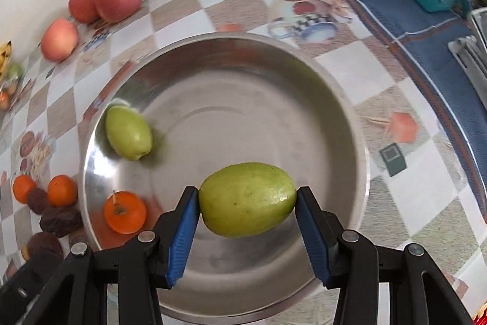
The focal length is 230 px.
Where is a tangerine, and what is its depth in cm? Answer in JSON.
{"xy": [124, 212], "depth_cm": 15.4}
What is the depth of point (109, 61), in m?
0.25
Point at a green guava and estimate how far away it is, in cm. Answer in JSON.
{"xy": [247, 199], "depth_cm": 10.1}
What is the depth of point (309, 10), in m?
0.22
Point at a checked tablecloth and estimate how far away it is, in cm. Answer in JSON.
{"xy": [178, 4], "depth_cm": 26.1}
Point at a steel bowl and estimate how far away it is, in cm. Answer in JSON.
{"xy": [342, 107], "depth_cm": 15.3}
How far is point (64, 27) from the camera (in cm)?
25.4
